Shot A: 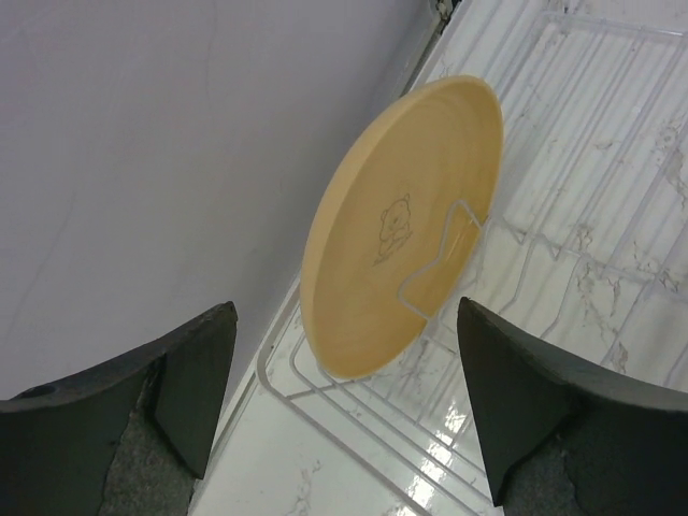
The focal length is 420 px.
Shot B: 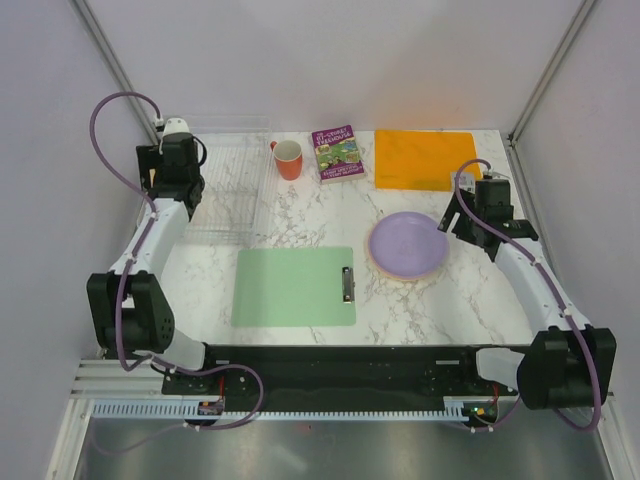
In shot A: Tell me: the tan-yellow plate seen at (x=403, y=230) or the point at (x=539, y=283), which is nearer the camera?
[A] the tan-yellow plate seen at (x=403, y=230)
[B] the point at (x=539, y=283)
A
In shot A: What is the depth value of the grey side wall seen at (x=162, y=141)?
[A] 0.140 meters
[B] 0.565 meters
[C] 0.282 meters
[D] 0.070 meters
C
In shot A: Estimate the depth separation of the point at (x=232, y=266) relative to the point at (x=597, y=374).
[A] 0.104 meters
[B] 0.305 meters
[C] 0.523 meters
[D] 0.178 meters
B
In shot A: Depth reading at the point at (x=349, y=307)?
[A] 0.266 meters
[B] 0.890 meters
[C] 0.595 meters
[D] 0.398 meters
A
